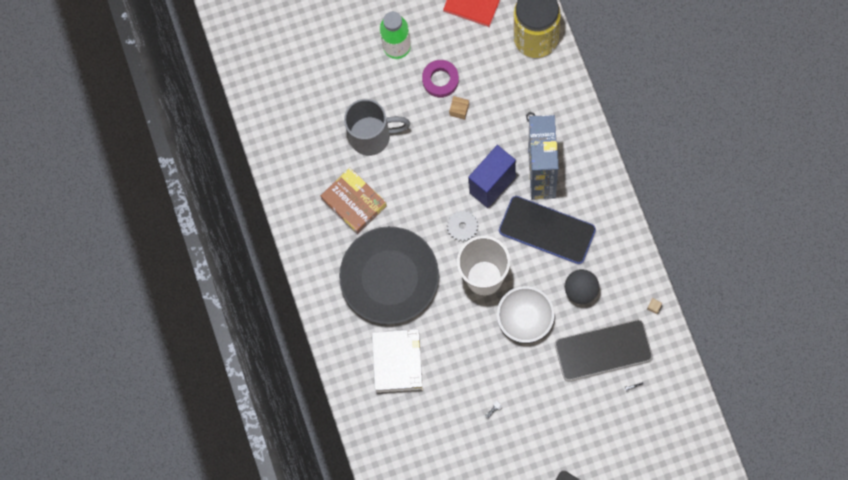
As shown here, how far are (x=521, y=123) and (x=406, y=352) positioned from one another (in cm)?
43.3

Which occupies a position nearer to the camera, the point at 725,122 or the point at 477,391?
the point at 477,391

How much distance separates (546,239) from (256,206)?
0.921 metres

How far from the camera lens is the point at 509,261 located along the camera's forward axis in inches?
108.03

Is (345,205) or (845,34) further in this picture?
(845,34)

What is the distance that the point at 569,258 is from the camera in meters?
2.849

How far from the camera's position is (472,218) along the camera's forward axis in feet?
9.415

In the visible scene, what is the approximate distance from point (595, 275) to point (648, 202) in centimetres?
78.5

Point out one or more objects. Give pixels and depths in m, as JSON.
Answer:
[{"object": "cup", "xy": [483, 264], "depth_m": 2.858}]

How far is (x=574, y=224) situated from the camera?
2863mm

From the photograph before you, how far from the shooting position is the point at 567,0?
368.0cm

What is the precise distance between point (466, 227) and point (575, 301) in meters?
0.218

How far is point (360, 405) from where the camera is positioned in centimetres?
281.4

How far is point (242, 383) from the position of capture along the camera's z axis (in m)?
2.469

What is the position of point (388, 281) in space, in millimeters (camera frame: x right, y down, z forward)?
(-58, 67, 2858)

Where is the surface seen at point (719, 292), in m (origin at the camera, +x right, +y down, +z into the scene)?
(0.589, 0.105, 3.511)

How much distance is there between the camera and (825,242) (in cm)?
352.6
